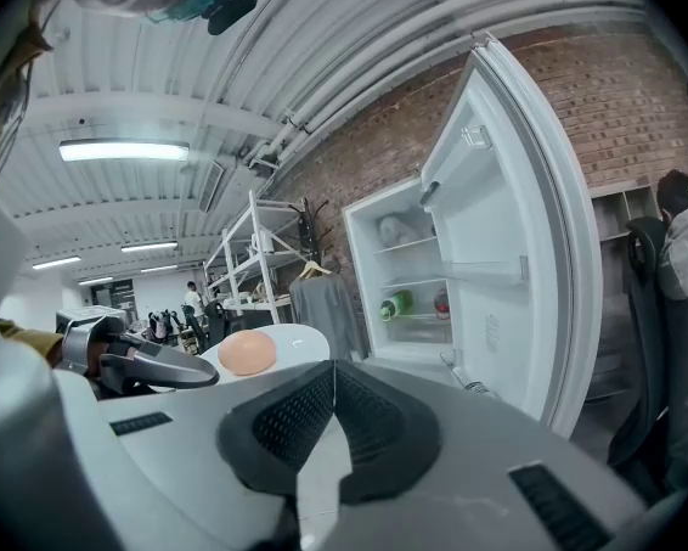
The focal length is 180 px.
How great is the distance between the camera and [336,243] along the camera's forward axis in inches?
70.54

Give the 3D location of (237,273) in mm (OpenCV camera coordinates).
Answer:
(-1189, -29, 1873)

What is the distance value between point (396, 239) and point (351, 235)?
0.33 metres

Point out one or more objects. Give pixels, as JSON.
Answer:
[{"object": "back wall", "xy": [627, 102]}]

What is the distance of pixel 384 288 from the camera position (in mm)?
1079

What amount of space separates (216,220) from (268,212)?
8.657 ft

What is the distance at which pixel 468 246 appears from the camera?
1.456 ft

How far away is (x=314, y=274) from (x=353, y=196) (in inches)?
32.13

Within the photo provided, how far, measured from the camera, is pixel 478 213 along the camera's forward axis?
0.36 metres

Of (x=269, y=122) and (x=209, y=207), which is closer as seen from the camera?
(x=269, y=122)

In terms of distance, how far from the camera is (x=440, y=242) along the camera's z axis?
0.57 meters

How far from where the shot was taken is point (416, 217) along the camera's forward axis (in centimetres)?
107.6

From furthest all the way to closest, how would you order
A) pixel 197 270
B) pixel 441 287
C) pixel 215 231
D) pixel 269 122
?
pixel 197 270
pixel 215 231
pixel 269 122
pixel 441 287

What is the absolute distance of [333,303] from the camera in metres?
1.23

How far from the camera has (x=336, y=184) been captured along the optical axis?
1.69 m

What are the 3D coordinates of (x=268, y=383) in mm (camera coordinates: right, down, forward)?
(-35, 51, 75)

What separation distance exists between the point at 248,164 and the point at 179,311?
176.78 inches

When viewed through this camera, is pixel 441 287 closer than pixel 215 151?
Yes
